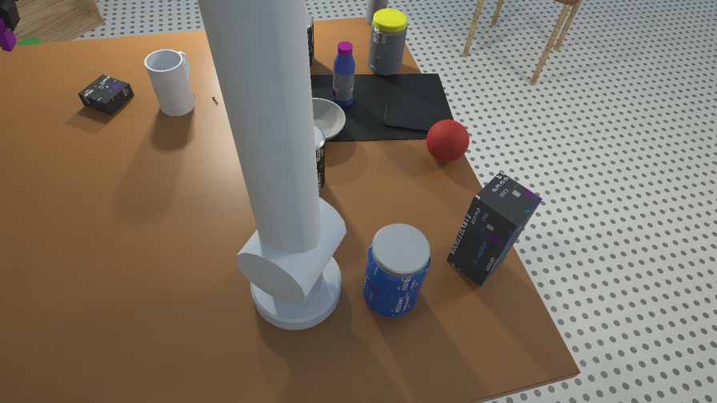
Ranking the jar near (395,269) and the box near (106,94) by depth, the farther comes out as the box.
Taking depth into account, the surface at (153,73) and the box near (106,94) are 14 cm apart.
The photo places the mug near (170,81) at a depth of 89 cm.
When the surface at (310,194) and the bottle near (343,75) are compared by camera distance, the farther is the bottle near (343,75).
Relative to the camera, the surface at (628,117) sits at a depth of 222 cm.
